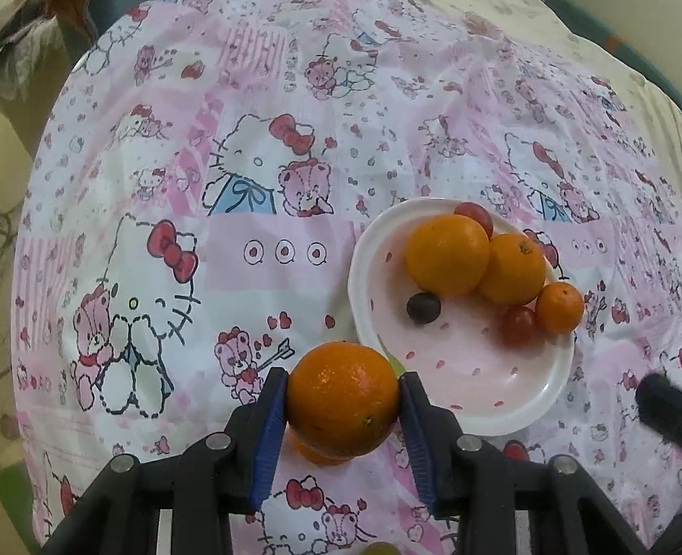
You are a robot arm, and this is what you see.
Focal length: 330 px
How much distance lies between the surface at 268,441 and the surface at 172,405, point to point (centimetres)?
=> 11.9 cm
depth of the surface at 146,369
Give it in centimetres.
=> 16.9 cm
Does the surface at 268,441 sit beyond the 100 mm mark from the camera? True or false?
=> False
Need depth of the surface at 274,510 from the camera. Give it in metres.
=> 0.156 m
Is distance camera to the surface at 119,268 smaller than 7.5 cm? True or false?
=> False
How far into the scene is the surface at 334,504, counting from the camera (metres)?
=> 0.168 m
